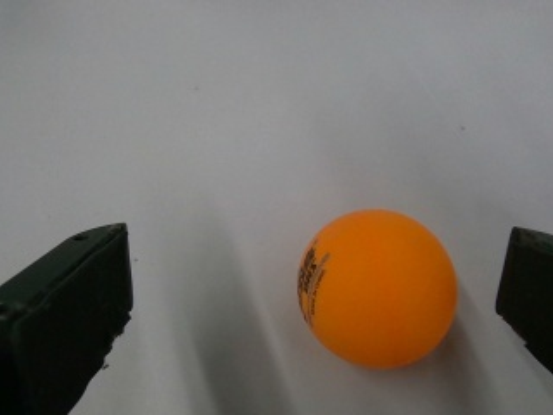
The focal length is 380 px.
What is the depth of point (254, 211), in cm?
13.0
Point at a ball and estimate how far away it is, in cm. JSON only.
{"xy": [379, 287], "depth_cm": 8.1}
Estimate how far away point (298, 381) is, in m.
0.109
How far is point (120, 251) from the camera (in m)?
0.078
